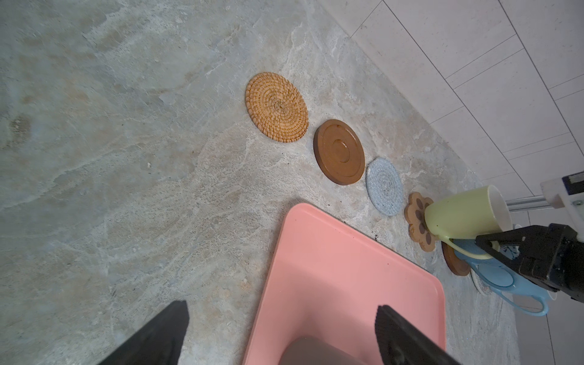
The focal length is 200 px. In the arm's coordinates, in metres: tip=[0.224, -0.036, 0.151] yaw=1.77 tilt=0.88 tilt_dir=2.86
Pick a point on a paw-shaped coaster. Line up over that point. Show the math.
Paw-shaped coaster: at (418, 221)
Going straight down, the gripper lands at: (212, 282)
Offset right in the image ≈ 0.412 m
Offset up in the image ≈ 0.090 m
Image right, in the arm's axes = (cos(yaw), sin(yaw)) = (cos(1.77), sin(1.77)) = (-0.198, 0.980)
Image up, in the arm's axes = (-sin(yaw), cos(yaw)) = (-0.980, -0.198)
Move = offset right × image right + offset up × image up = 0.412 × (-0.198, 0.980) + 0.090 × (-0.980, -0.198) = (-0.170, 0.386) m
Target = tip + move = (0.224, -0.036) + (-0.170, 0.386) = (0.054, 0.350) m
Length of the move = √((-0.170)² + 0.386²) = 0.422 m
Already lined up (within 0.02 m)? 0.422 ≥ 0.02, so no
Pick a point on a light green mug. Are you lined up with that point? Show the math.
Light green mug: at (464, 215)
Going straight down, the gripper lands at: (212, 282)
Offset right in the image ≈ 0.415 m
Offset up in the image ≈ 0.090 m
Image right, in the arm's axes = (cos(yaw), sin(yaw)) = (cos(1.77), sin(1.77)) = (-0.198, 0.980)
Image up, in the arm's axes = (-sin(yaw), cos(yaw)) = (-0.980, -0.198)
Move = offset right × image right + offset up × image up = 0.415 × (-0.198, 0.980) + 0.090 × (-0.980, -0.198) = (-0.170, 0.389) m
Target = tip + move = (0.224, -0.036) + (-0.170, 0.389) = (0.054, 0.353) m
Length of the move = √((-0.170)² + 0.389²) = 0.425 m
Lined up (within 0.02 m)? 0.425 ≥ 0.02, so no
